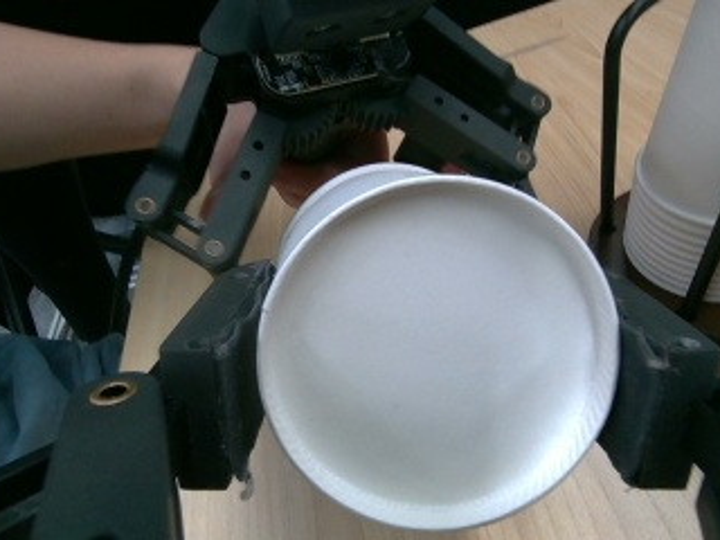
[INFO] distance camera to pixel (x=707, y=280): 19.8 cm
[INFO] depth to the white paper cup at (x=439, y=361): 8.0 cm
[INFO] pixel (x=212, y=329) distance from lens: 7.3 cm
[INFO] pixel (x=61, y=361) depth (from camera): 33.8 cm
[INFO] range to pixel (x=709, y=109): 17.0 cm
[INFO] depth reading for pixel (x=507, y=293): 7.8 cm
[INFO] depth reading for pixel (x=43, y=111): 25.8 cm
